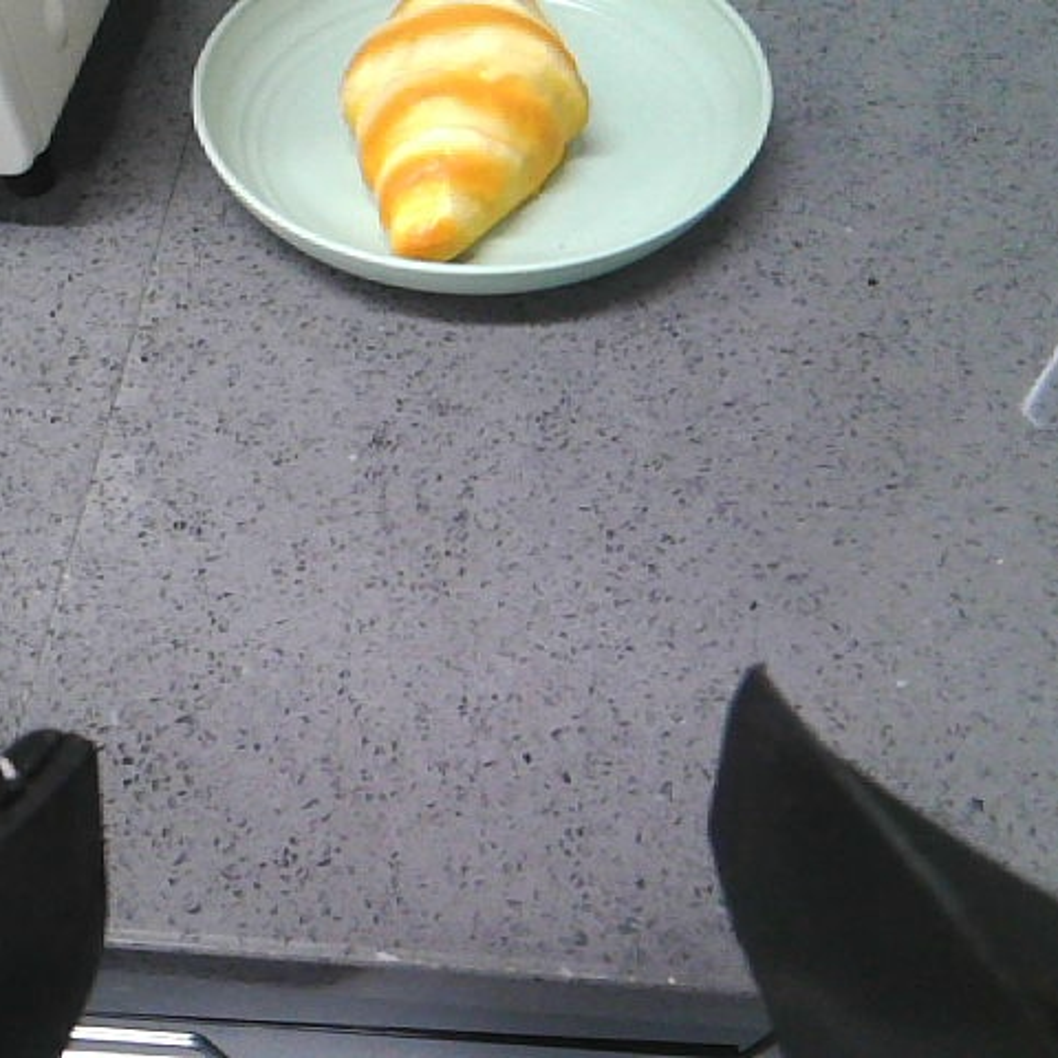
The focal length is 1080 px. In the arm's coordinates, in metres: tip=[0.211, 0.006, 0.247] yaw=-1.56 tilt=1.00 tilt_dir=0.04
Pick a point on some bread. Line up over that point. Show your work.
Bread: at (459, 113)
Going straight down, the gripper lands at: (442, 1055)
Gap right in the image ≈ 0.018 m
Gap up in the image ≈ 0.258 m
Image right, in the arm's axes = (cos(yaw), sin(yaw)) = (cos(-1.56), sin(-1.56)) = (0.011, -1.000)
Image up, in the arm's axes = (-sin(yaw), cos(yaw)) = (1.000, 0.011)
Move = gap right * image right + gap up * image up = 0.018 * (0.011, -1.000) + 0.258 * (1.000, 0.011) = (0.258, -0.015) m
New position = tip + move = (0.211, 0.006) + (0.258, -0.015) = (0.469, -0.009) m
Length of the move = sqrt(0.258^2 + (-0.015)^2) = 0.258 m
Lined up before moving (within 0.02 m)? 0.258 >= 0.02, so no
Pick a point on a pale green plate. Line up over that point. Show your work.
Pale green plate: at (682, 109)
Going straight down, the gripper lands at: (442, 1055)
Gap right in the image ≈ 0.098 m
Gap up in the image ≈ 0.302 m
Image right, in the arm's axes = (cos(yaw), sin(yaw)) = (cos(-1.56), sin(-1.56)) = (0.011, -1.000)
Image up, in the arm's axes = (-sin(yaw), cos(yaw)) = (1.000, 0.011)
Move = gap right * image right + gap up * image up = 0.098 * (0.011, -1.000) + 0.302 * (1.000, 0.011) = (0.303, -0.095) m
New position = tip + move = (0.211, 0.006) + (0.303, -0.095) = (0.514, -0.089) m
Length of the move = sqrt(0.303^2 + (-0.095)^2) = 0.318 m
Lined up before moving (within 0.02 m)? 0.318 >= 0.02, so no
